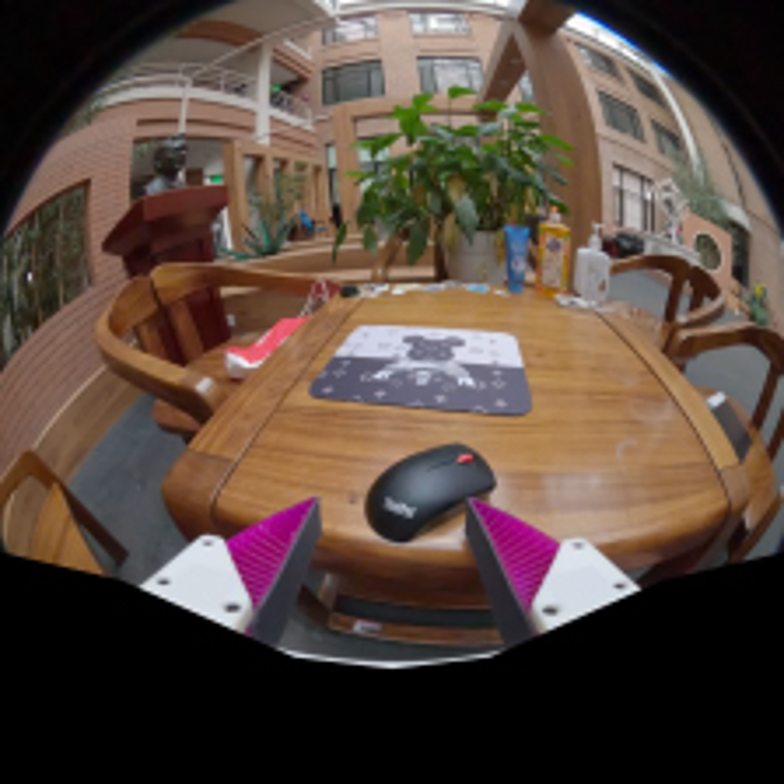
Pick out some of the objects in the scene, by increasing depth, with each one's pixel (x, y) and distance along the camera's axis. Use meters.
- black computer mouse: [421, 491], 0.196 m
- gray mouse pad: [376, 365], 0.389 m
- wooden chair: [197, 390], 0.413 m
- yellow bottle: [554, 239], 0.553 m
- white pump bottle: [593, 271], 0.566 m
- blue tube: [516, 239], 0.588 m

